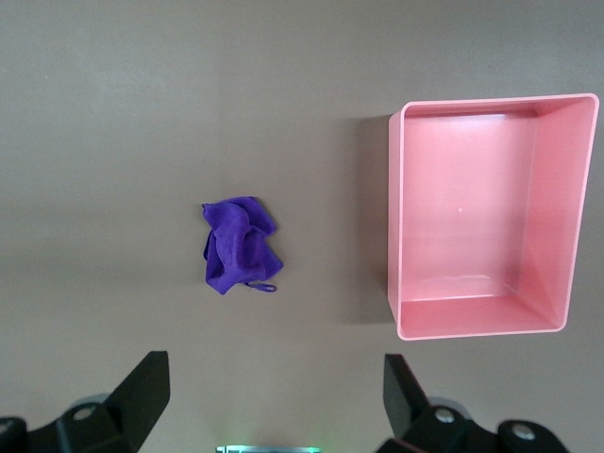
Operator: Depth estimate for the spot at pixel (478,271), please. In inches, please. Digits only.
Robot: 23.4
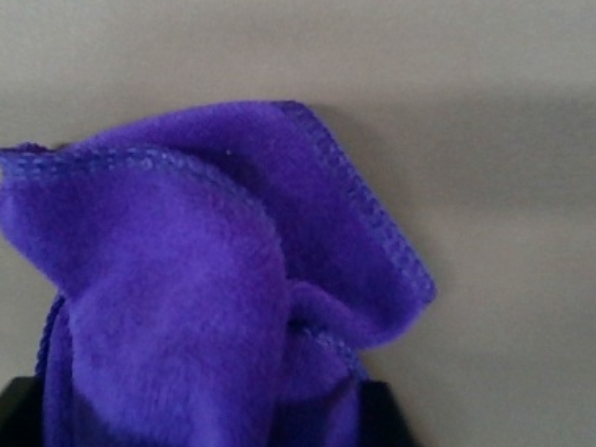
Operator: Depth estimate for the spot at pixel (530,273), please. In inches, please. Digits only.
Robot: 6.7
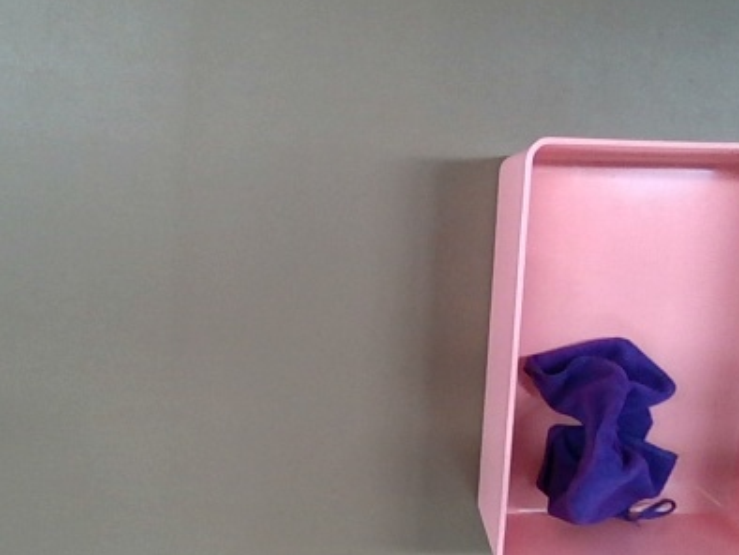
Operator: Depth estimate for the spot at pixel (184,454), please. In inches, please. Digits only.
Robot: 23.4
